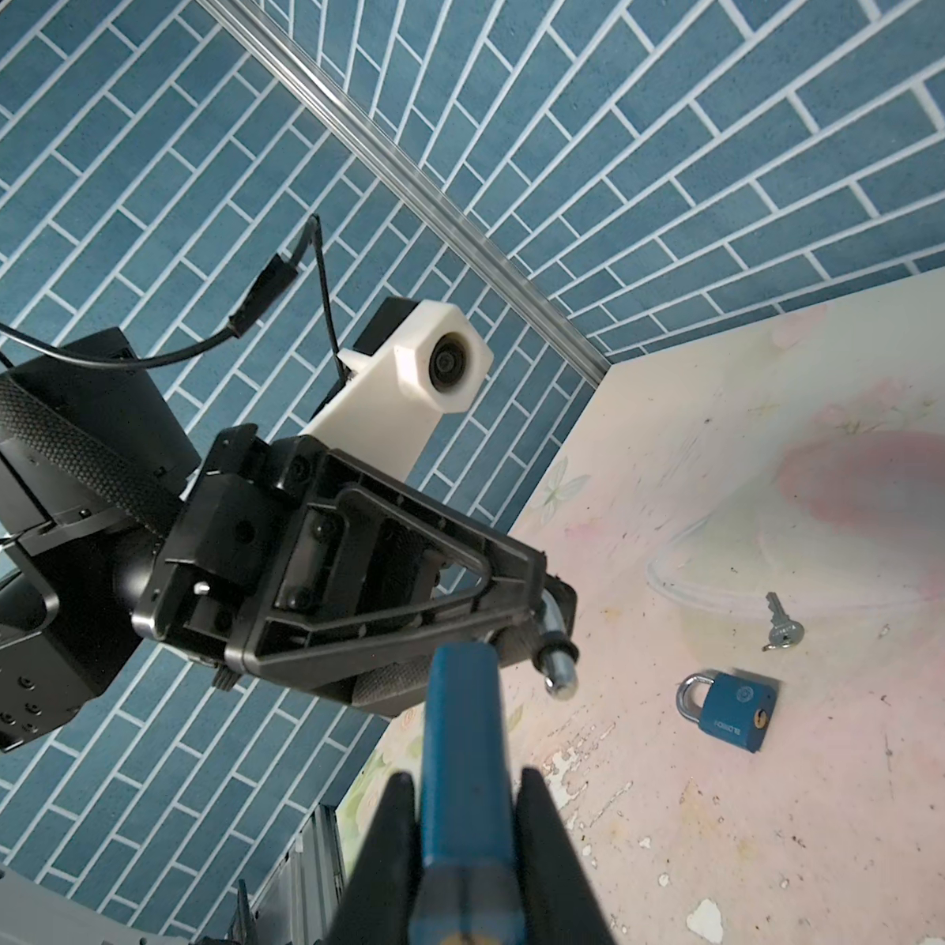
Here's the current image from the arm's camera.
<question>Which direction of camera yaw, right or left, would bring the blue padlock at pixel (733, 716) closer to the middle of the image?
(a) left (b) right</question>
<answer>b</answer>
<question>Is the claim 'the small silver key at pixel (786, 634) is not on the left side of the photo' correct?
(a) yes (b) no</question>
<answer>a</answer>
<question>To push the blue padlock off the nearer of the photo's left and right edges, which side of it do I poke, right or left?
(a) left (b) right</question>
<answer>a</answer>
